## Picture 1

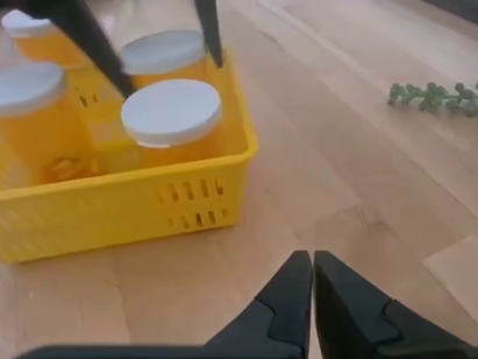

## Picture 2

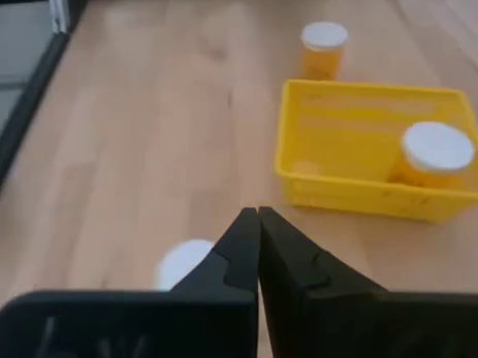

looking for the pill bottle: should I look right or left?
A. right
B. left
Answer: A
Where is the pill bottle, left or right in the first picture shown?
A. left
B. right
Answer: A
